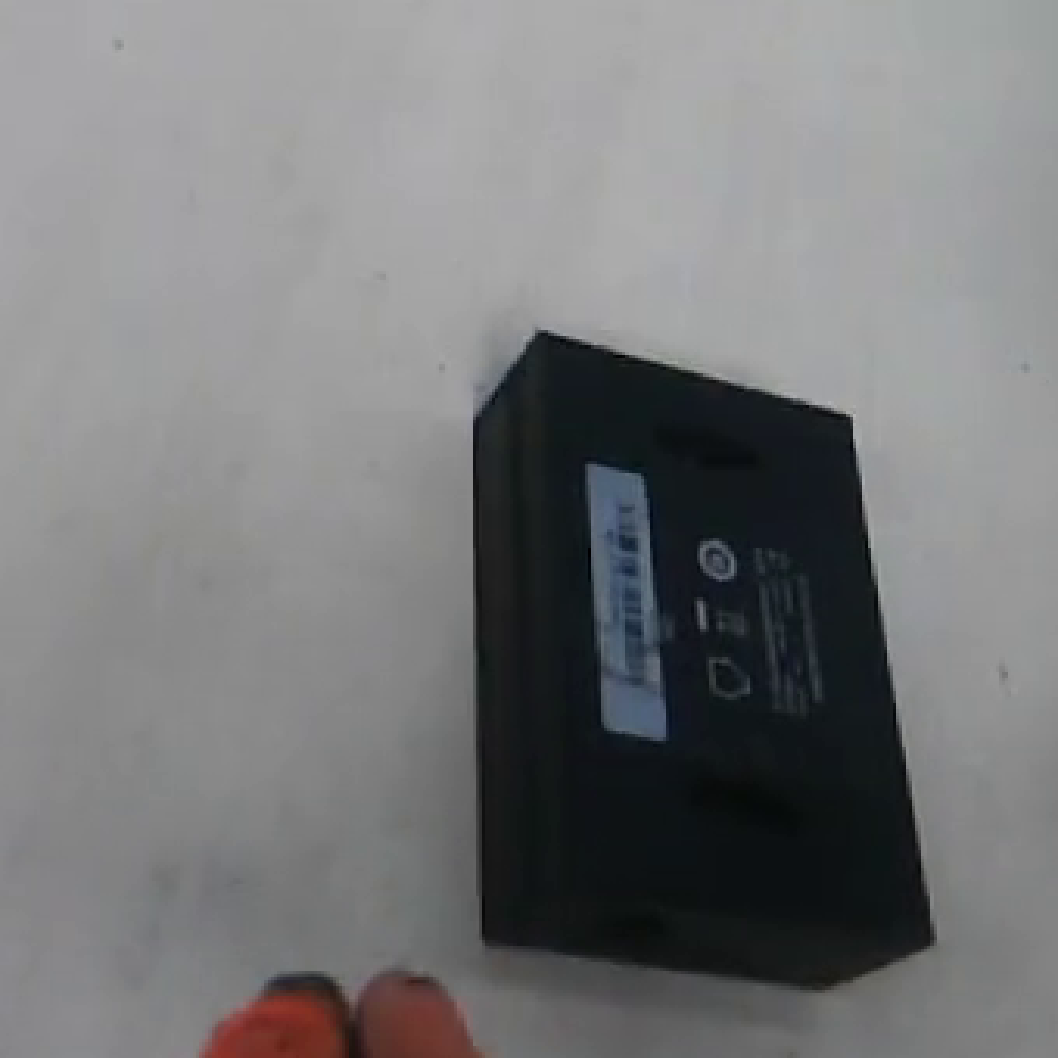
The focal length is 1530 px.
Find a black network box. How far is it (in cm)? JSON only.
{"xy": [692, 739], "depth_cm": 19.2}
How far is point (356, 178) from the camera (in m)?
0.253
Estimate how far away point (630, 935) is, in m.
0.189
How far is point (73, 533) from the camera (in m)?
0.203
